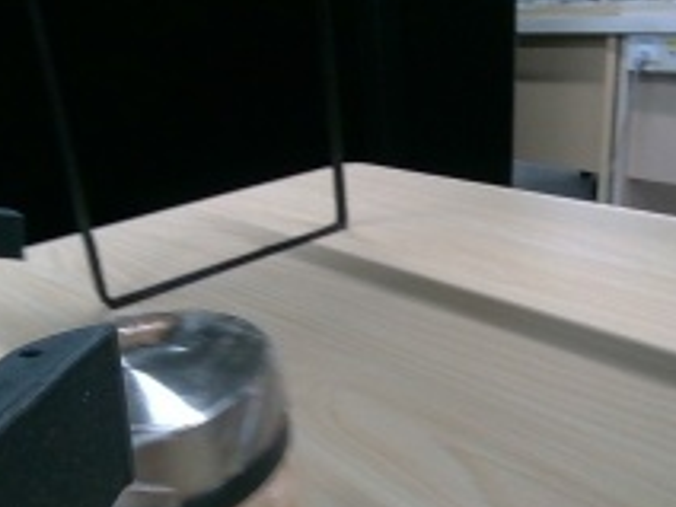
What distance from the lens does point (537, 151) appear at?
1.854m

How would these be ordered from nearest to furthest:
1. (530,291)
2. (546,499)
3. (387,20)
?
(546,499), (530,291), (387,20)

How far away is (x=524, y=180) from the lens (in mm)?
1974

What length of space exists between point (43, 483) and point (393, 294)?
12.78 inches

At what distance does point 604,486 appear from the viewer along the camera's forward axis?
0.225 metres

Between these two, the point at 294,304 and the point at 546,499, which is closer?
the point at 546,499

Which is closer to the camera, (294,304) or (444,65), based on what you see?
(294,304)

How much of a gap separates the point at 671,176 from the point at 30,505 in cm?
176.5

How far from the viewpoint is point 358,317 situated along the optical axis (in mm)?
366

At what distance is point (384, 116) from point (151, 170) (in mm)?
469

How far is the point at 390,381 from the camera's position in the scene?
30.4 centimetres

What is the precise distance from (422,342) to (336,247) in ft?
0.471

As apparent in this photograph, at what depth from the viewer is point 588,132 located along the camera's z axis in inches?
67.83

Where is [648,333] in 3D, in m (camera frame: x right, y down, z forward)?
(0.154, 0.039, 0.329)

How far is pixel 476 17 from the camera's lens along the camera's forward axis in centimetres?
140.6

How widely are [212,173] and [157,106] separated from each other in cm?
14.8

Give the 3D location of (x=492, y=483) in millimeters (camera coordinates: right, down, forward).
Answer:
(54, 79, 232)

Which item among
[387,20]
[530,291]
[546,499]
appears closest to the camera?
[546,499]

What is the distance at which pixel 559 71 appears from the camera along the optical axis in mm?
1740

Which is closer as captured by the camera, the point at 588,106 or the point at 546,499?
the point at 546,499

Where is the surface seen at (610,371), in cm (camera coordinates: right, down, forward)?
(12.1, 5.2, 29.7)

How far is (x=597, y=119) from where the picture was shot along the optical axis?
1.694m

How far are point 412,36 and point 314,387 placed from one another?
1.190 metres
